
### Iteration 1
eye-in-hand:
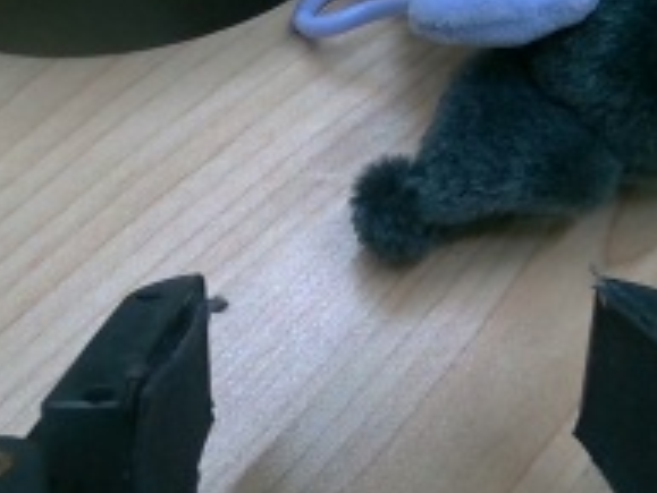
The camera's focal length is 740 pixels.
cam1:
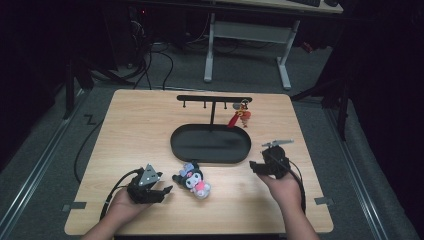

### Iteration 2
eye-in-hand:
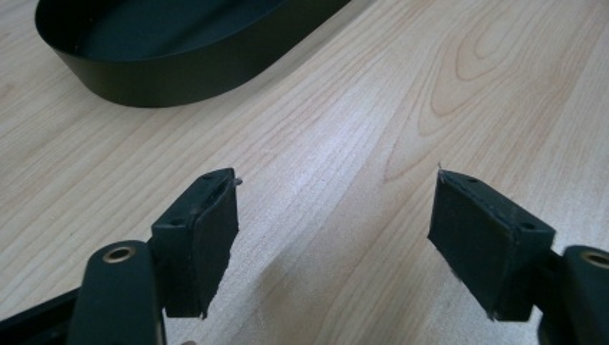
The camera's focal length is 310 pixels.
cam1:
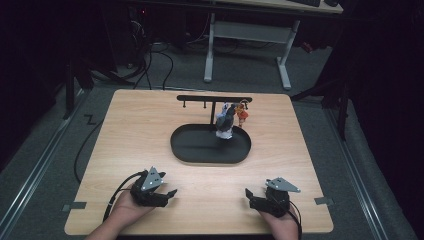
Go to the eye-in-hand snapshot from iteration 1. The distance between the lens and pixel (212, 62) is 16.7 cm.
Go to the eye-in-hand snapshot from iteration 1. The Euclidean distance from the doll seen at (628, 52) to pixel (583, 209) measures 2.6 cm.
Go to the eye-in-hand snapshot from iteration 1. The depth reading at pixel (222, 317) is 13.2 cm.
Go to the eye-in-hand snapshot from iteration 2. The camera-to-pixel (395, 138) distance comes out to 14.7 cm.
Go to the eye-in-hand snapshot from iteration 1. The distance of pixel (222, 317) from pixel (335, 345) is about 2.1 cm.
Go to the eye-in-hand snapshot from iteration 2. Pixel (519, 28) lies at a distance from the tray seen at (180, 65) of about 19.2 cm.
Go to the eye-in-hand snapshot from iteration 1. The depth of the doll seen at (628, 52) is 11.3 cm.
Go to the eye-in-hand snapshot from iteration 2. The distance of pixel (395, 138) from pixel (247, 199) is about 7.4 cm.
